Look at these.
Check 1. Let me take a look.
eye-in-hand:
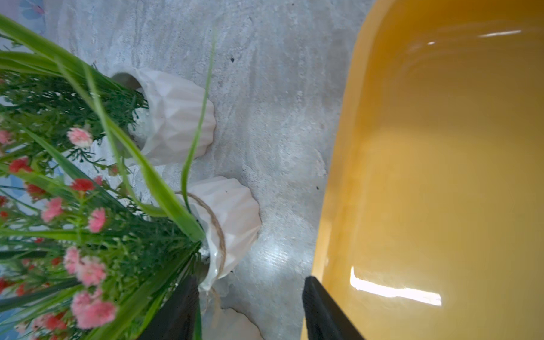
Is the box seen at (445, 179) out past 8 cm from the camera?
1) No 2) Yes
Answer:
2
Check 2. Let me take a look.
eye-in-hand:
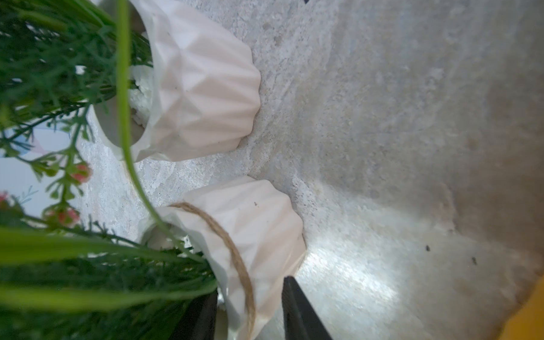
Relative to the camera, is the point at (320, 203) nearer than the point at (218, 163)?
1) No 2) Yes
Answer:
2
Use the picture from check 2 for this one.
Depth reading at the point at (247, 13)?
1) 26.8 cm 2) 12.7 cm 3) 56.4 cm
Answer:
2
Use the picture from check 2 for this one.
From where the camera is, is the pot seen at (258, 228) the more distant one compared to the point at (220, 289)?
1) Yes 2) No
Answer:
1
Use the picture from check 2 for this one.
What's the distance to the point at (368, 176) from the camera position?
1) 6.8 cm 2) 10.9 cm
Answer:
2
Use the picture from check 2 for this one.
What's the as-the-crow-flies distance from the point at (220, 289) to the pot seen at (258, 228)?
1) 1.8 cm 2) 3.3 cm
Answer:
2
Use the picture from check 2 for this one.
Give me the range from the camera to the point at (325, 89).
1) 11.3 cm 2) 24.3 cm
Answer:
1
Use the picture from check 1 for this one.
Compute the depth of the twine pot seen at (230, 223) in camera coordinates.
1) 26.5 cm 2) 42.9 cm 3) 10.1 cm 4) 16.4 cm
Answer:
4
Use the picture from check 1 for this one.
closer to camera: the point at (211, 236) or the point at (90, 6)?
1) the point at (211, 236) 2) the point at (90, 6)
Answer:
1
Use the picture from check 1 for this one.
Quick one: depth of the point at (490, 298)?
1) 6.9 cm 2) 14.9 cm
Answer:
2
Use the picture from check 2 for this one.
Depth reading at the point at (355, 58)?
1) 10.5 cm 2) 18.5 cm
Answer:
1
